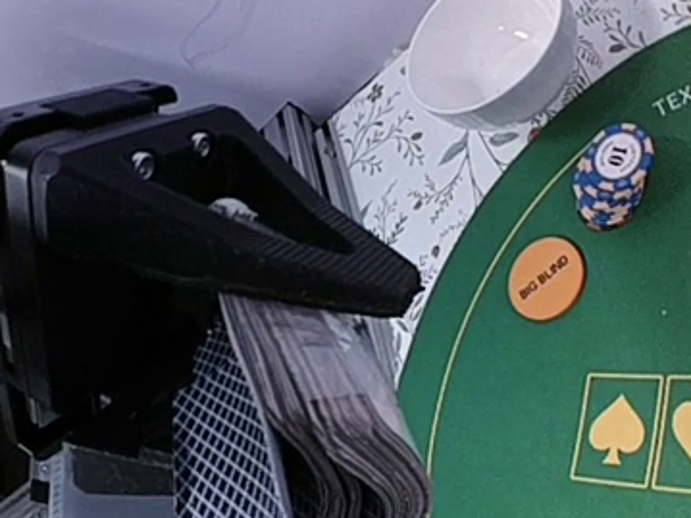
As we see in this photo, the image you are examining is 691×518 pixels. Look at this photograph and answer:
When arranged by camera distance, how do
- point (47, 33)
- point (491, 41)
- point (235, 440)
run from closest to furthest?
1. point (235, 440)
2. point (491, 41)
3. point (47, 33)

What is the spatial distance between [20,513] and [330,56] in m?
0.699

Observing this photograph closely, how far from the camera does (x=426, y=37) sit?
0.430 m

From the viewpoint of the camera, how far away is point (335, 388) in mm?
109

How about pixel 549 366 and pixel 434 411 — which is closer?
pixel 549 366

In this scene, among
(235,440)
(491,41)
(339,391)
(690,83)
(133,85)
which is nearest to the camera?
(339,391)

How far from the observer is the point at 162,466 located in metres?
0.149

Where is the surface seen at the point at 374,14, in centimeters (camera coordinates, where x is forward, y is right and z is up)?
(58.1, 2.9, 22.6)

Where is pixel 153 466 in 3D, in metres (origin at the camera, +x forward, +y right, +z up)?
(0.149, -0.046, -0.051)

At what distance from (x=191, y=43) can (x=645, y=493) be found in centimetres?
51.6

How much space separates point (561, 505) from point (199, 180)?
25.7 centimetres

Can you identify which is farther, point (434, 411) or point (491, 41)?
point (491, 41)

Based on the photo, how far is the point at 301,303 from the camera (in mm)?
130

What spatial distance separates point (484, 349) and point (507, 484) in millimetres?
82

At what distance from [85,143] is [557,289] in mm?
286

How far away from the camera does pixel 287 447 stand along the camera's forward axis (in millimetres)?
108

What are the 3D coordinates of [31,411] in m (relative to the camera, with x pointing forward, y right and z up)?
(0.162, -0.085, -0.042)

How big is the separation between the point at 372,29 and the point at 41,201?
0.521 m

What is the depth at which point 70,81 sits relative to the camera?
1.898ft

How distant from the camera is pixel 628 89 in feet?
1.206

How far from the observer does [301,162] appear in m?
0.592

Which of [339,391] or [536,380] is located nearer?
[339,391]

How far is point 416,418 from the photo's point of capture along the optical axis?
1.299ft
